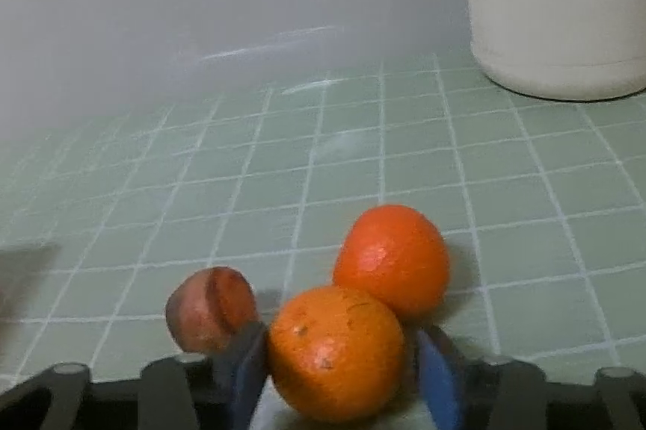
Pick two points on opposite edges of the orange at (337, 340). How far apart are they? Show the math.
Real span ≈ 3.6 cm
Edges: (337, 287), (337, 422)
Apparent span = 422 − 287 = 135 px
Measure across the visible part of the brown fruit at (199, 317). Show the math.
Real span ≈ 3.2 cm
Edges: (174, 340), (245, 278)
Apparent span = √((245 − 174)² + (340 − 278)²) = 94 px
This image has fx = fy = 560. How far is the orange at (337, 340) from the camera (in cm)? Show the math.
Distance = focal length × real span ÷ apparent span = 560 × 3.6 ÷ 135 = 14.9 cm
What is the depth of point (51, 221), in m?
0.292
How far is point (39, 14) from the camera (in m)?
0.418
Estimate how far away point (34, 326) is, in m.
0.216
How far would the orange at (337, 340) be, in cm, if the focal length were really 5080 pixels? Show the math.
Distance = focal length × real span ÷ apparent span = 5080 × 3.6 ÷ 135 = 135.5 cm
